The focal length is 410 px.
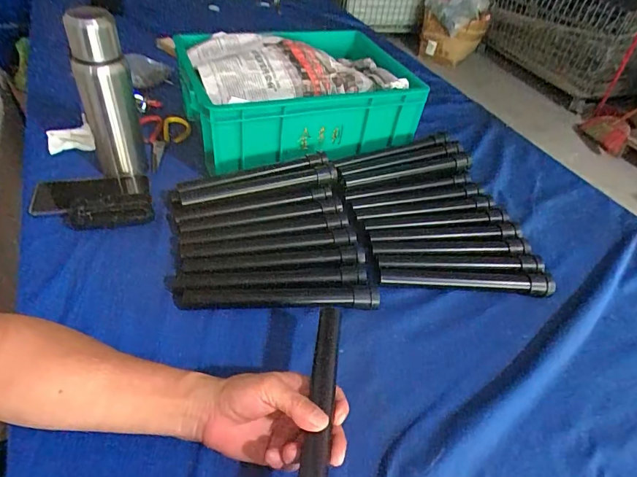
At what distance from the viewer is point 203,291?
1.691 feet

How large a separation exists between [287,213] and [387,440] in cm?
34.6

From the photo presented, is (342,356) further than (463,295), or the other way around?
(463,295)

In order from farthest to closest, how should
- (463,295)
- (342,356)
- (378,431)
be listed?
(463,295)
(342,356)
(378,431)

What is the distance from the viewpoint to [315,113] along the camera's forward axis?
0.660 m

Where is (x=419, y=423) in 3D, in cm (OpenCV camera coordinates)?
(10.6, 19.4, 43.2)

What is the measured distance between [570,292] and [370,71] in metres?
0.497

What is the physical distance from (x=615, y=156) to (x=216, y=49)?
7.650 feet

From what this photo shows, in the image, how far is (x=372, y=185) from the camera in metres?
0.685

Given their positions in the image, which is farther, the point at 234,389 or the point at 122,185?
the point at 122,185

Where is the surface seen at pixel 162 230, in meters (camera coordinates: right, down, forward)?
(-0.222, -0.011, 0.588)

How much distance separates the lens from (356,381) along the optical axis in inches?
18.26

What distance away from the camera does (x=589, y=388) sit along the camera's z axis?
48.9cm

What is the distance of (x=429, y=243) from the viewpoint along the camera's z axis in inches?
24.38

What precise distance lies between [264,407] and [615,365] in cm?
44.2

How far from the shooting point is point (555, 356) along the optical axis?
51.2 cm

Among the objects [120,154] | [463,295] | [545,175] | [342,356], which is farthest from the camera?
[545,175]

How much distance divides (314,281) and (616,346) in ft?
1.303

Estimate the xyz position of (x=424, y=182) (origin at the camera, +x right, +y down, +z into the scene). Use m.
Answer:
(0.182, -0.096, 0.710)

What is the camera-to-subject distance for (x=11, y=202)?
1.214 metres

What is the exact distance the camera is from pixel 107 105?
22.89 inches

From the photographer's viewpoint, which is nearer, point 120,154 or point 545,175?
point 120,154

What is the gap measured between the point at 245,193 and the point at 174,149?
0.208 m
